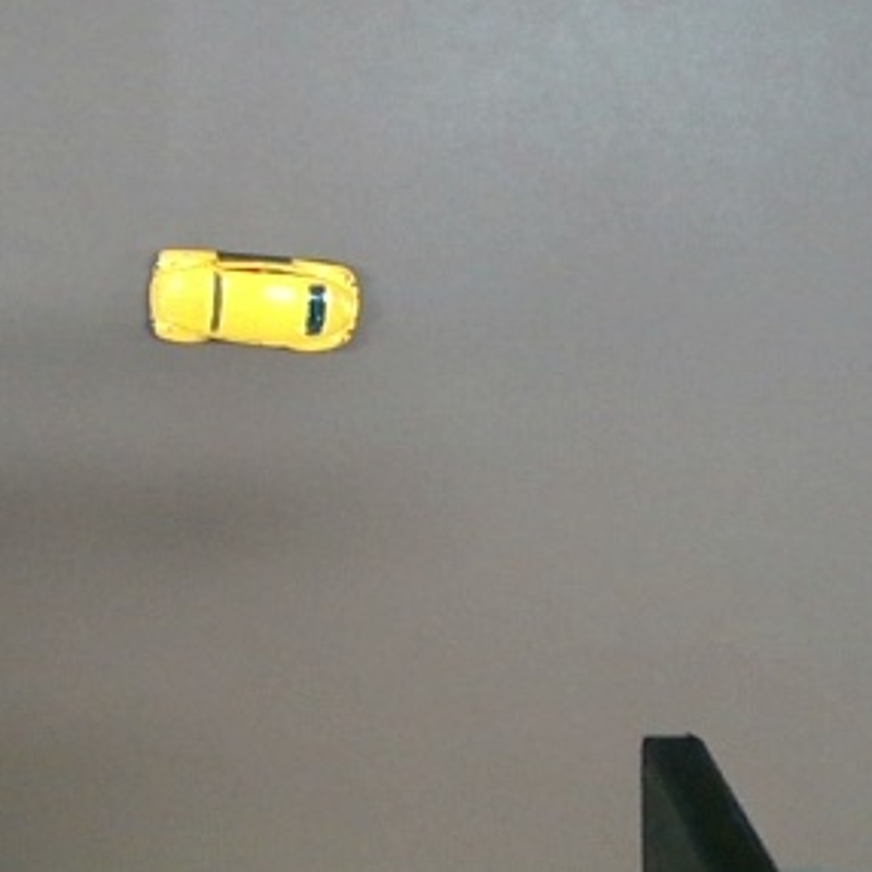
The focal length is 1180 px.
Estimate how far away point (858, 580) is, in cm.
63.3
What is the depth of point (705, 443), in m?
0.625
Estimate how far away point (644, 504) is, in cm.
63.0
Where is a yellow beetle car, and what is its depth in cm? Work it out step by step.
Position in the image: (297, 306)
Endpoints: (150, 293), (356, 308)
Apparent span = √((356 - 150)² + (308 - 293)²) = 207 px
True span ≈ 10.2 cm
Depth = focal length · true span / apparent span = 1180 · 10.2 / 207 = 58.1 cm
